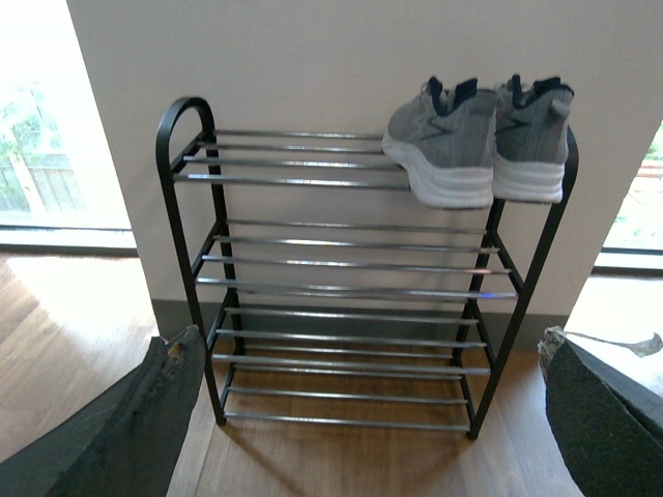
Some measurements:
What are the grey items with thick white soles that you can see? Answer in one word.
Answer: Shoes
Does the shoe rack at (184, 243) lie on the left-hand or right-hand side of the gripper?
Answer: left
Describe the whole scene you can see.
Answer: A three-tier metal rack stands on a wooden floor against a pale wall, with a pair of sneakers at the right end of its top shelf and the lower shelves empty. Bright windows are visible on both sides of the wall. Your two dark gripper fingers show at the lower left and lower right of the view.
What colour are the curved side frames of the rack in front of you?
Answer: Black
